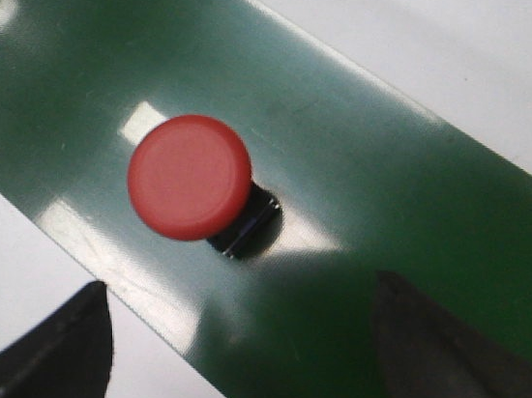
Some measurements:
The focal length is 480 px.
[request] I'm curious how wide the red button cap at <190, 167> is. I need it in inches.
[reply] 1.3in
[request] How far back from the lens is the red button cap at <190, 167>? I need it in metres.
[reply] 0.121m
